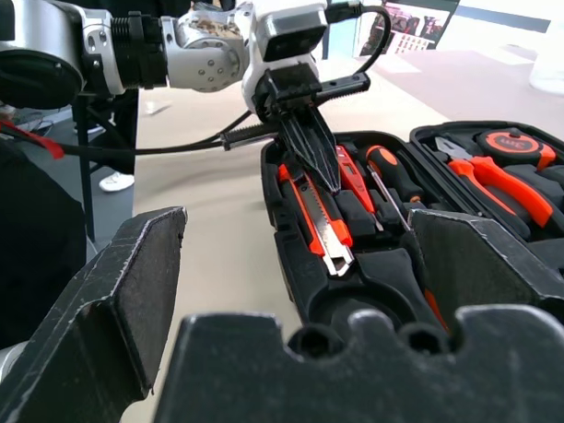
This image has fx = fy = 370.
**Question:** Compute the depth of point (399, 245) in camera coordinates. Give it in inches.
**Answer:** about 10.0 inches

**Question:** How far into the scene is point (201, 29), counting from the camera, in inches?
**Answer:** about 11.3 inches

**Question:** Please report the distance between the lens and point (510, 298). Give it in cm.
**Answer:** about 6.3 centimetres

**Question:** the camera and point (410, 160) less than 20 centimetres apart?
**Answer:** no

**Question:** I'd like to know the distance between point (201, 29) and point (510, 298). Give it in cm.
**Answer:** about 29.5 centimetres

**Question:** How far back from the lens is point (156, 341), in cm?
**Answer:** about 7.2 centimetres

